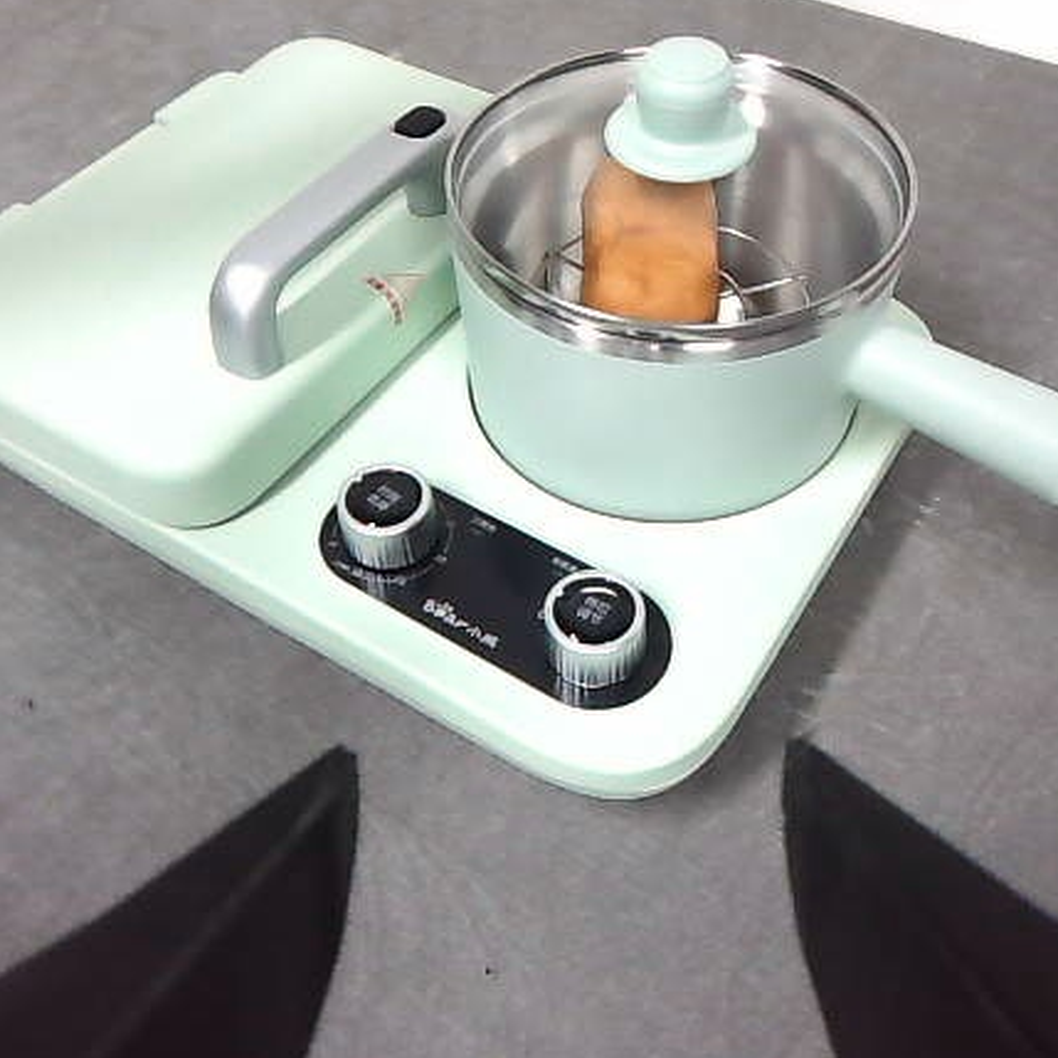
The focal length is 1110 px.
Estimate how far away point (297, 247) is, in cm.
38.9
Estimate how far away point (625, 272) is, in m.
0.369
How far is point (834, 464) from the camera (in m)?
0.416
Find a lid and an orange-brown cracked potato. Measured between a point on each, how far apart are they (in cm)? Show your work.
Lid: pixel (60, 326), depth: about 41.6 cm
Orange-brown cracked potato: pixel (652, 240), depth: about 37.0 cm
Difference in the image plane: about 21.8 cm
Depth difference = 41.6 - 37.0 = 4.6 cm
Straight-line distance = sqrt(difference in the image plane^2 + depth difference^2) = sqrt(21.8^2 + 4.6^2) = 22.3 cm
